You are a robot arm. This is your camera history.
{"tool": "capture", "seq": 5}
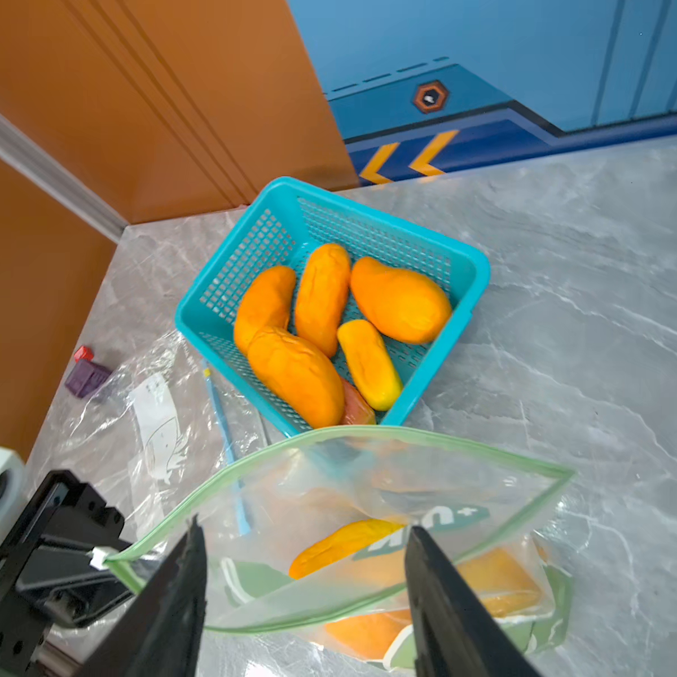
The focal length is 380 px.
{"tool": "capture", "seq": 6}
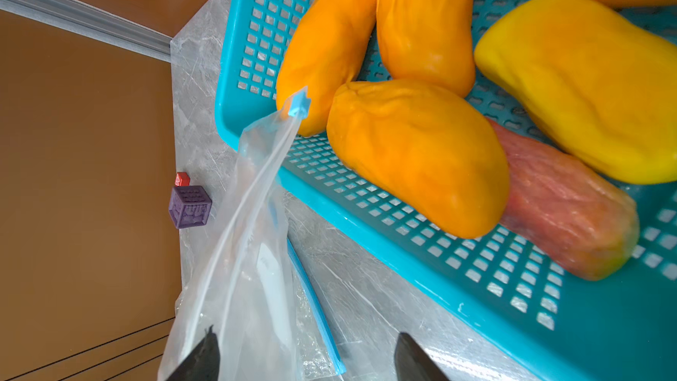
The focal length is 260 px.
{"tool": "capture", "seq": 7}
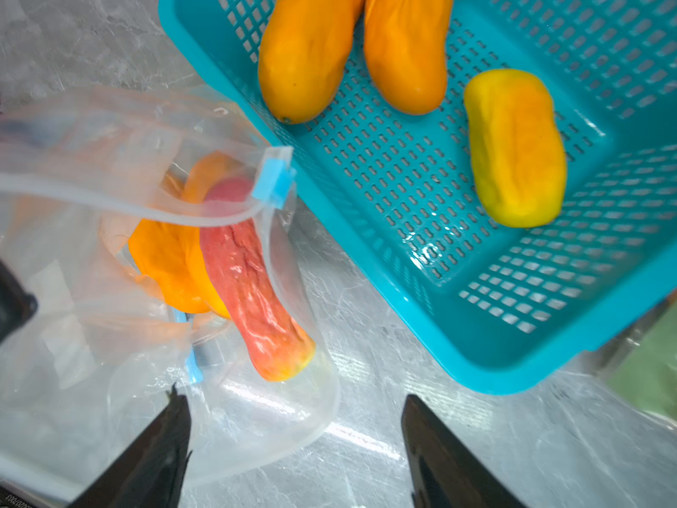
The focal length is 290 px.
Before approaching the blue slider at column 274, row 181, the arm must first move 1 centimetre left and 6 centimetres up.
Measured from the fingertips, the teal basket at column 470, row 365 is 12 centimetres away.
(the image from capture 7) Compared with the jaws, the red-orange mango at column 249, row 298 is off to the left.
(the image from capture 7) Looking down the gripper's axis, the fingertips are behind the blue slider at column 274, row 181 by 3 centimetres.
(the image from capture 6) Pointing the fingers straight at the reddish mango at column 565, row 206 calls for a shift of 14 centimetres right and 2 centimetres up.
